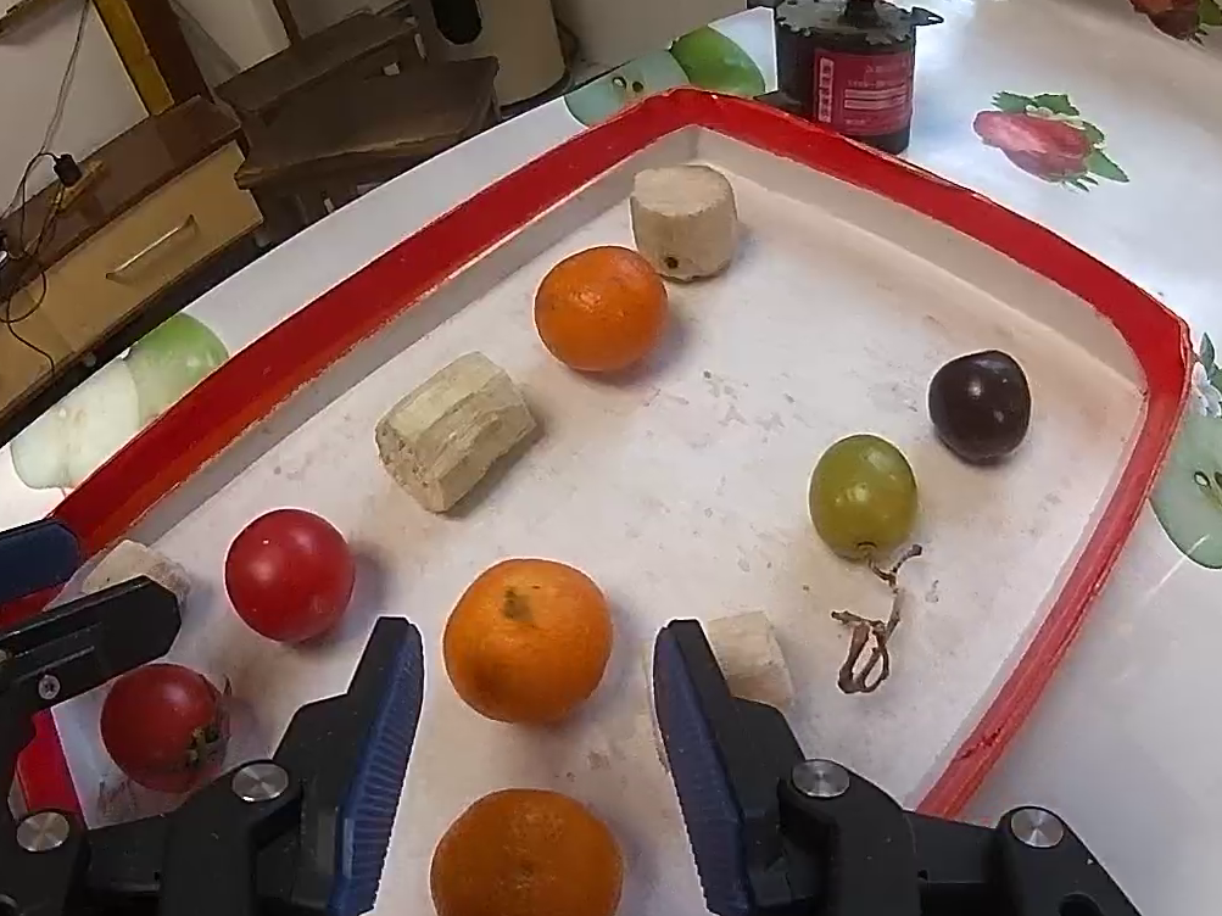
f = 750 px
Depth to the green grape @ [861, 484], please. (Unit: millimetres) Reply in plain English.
In this image, the depth of the green grape @ [861, 484] is roughly 151 mm.
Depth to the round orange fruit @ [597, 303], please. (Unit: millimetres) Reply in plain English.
In this image, the depth of the round orange fruit @ [597, 303] is roughly 194 mm.
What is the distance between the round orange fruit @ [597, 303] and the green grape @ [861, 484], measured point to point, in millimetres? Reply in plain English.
The distance from the round orange fruit @ [597, 303] to the green grape @ [861, 484] is 83 mm.
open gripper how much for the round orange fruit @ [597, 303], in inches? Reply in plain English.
The physical width of the round orange fruit @ [597, 303] comes out to 1.4 in.
